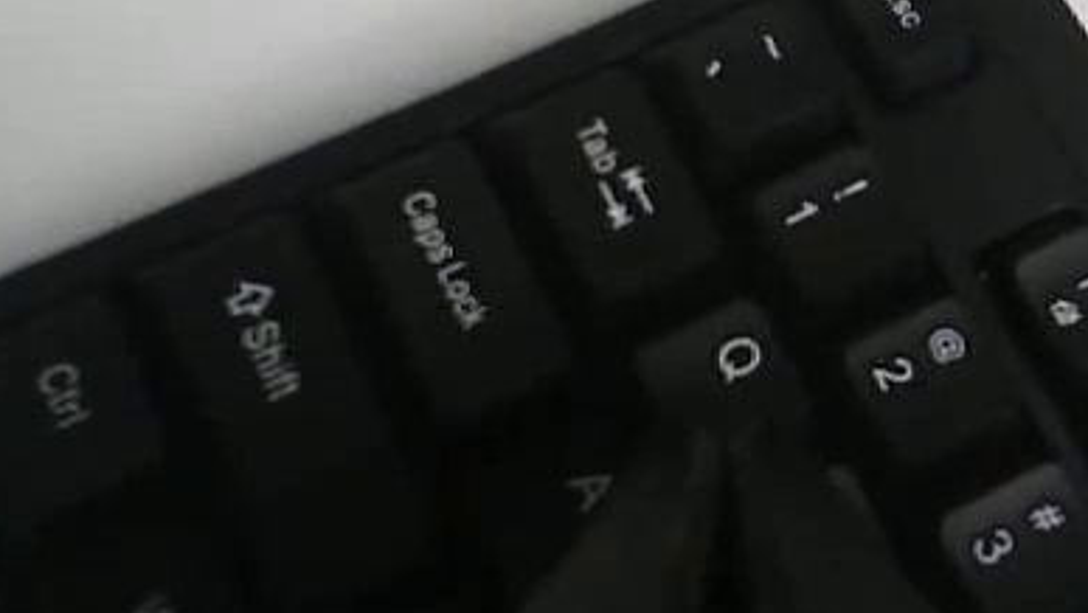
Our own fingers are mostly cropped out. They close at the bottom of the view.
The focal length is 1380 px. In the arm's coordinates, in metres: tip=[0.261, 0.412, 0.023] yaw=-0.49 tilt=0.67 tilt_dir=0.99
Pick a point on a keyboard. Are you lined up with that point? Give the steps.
Keyboard: pixel (184, 499)
Where the gripper would land, going straight down: (691, 610)
Offset right in the picture ≈ -0.049 m
Offset up in the picture ≈ 0.009 m
Picture right, in the arm's axes = (cos(yaw), sin(yaw)) = (cos(-0.49), sin(-0.49)) = (0.882, -0.471)
Picture up, in the arm's axes = (-sin(yaw), cos(yaw)) = (0.471, 0.882)
Move = offset right · picture right + offset up · picture up = -0.049 · (0.882, -0.471) + 0.009 · (0.471, 0.882) = (-0.039, 0.031) m
Goal = tip + move = (0.261, 0.412) + (-0.039, 0.031) = (0.222, 0.443) m
Length of the move = √((-0.039)² + 0.031²) = 0.050 m
Lined up (within 0.02 m)? 0.050 ≥ 0.02, so no
